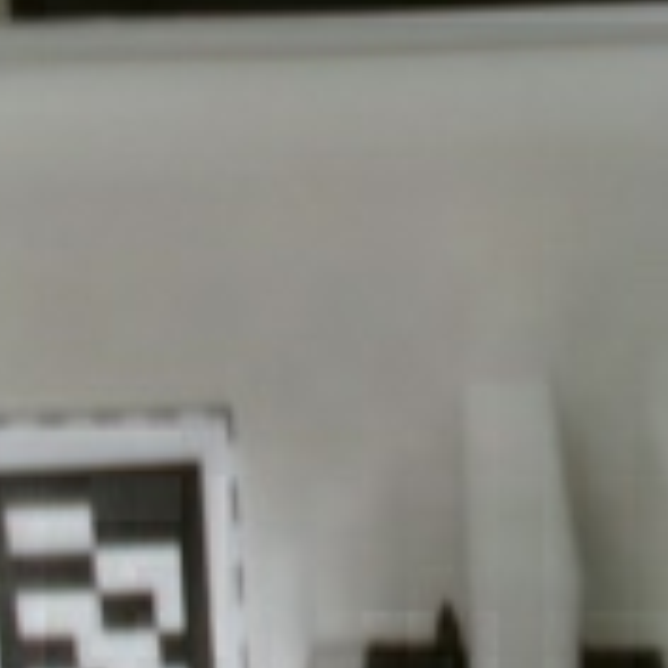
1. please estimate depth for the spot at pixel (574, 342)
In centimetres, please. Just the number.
7.5
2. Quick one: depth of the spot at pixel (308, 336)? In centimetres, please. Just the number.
7.8
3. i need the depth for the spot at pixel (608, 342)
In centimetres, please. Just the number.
7.5
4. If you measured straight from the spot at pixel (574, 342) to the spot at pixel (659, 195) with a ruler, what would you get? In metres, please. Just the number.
0.010
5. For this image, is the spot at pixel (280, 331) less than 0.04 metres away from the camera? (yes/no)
no
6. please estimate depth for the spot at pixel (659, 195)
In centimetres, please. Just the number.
7.2
